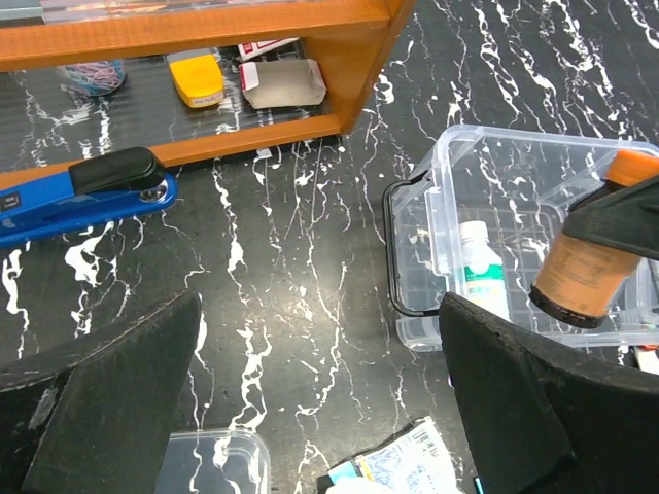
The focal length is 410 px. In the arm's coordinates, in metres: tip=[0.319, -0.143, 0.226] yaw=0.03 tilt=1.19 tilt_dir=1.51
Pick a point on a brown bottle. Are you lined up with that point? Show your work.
Brown bottle: pixel (582, 273)
Spot straight below the gripper: (266, 345)
Offset right in the image ≈ 0.157 m
Offset up in the image ≈ 0.028 m
Image right, in the arm's axes = (cos(yaw), sin(yaw)) = (cos(0.03), sin(0.03)) = (1.000, 0.030)
Image up, in the arm's axes = (-sin(yaw), cos(yaw)) = (-0.030, 1.000)
Move = offset right × image right + offset up × image up = 0.157 × (1.000, 0.030) + 0.028 × (-0.030, 1.000) = (0.156, 0.033) m
New position = tip + move = (0.319, -0.143) + (0.156, 0.033) = (0.475, -0.110) m
Length of the move = √(0.156² + 0.033²) = 0.159 m
Lined up (within 0.02 m)? 0.159 ≥ 0.02, so no
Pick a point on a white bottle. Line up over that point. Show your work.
White bottle: pixel (484, 267)
Spot straight below the gripper: (266, 345)
Offset right in the image ≈ 0.186 m
Offset up in the image ≈ 0.067 m
Image right, in the arm's axes = (cos(yaw), sin(yaw)) = (cos(0.03), sin(0.03)) = (1.000, 0.030)
Image up, in the arm's axes = (-sin(yaw), cos(yaw)) = (-0.030, 1.000)
Move = offset right × image right + offset up × image up = 0.186 × (1.000, 0.030) + 0.067 × (-0.030, 1.000) = (0.184, 0.073) m
New position = tip + move = (0.319, -0.143) + (0.184, 0.073) = (0.503, -0.070) m
Length of the move = √(0.184² + 0.073²) = 0.198 m
Lined up to begin with (within 0.02 m)? 0.198 ≥ 0.02, so no
